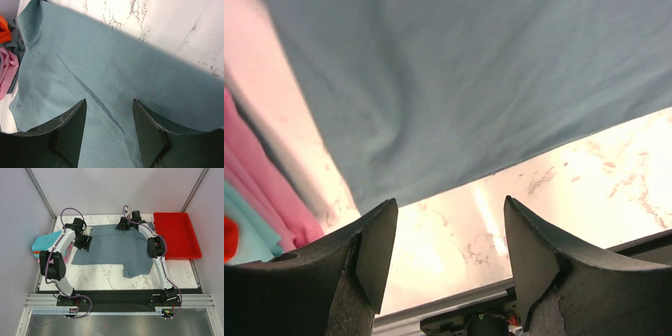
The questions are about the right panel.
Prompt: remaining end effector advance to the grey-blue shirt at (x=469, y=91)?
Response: The fingertips would come level with the grey-blue shirt at (x=469, y=91) after a forward move of 10.6 centimeters.

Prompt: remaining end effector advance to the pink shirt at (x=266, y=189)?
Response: The fingertips would come level with the pink shirt at (x=266, y=189) after a forward move of 4.6 centimeters.

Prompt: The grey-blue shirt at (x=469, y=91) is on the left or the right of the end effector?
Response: With the gripper as reference, the grey-blue shirt at (x=469, y=91) sits to the right.

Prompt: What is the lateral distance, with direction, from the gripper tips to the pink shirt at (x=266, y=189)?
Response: In the left-right direction, the pink shirt at (x=266, y=189) is displaced from the claw by 14.8 centimeters to the left.

